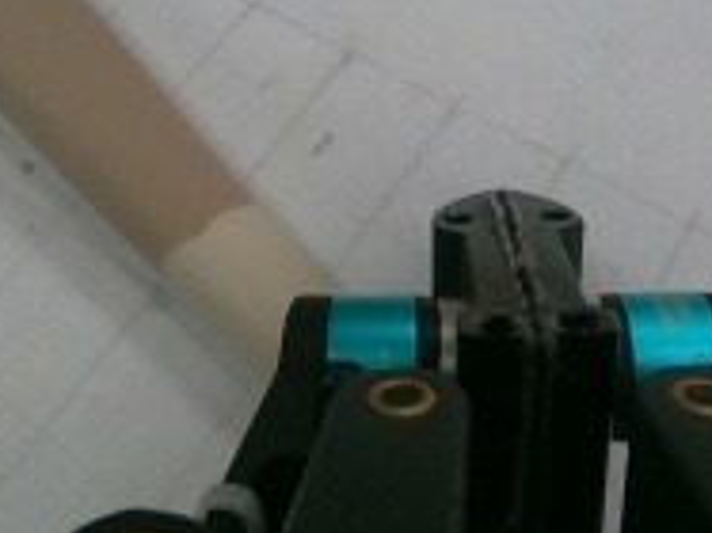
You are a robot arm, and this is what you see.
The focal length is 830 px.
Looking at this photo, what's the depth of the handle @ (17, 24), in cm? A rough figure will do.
Approx. 13 cm
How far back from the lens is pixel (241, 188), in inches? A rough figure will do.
Approx. 5 in
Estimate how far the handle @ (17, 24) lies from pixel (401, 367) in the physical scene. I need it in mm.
Approx. 90 mm
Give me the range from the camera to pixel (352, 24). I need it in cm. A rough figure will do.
Approx. 13 cm
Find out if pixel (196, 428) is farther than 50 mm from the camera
Yes
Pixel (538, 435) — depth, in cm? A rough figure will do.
Approx. 7 cm
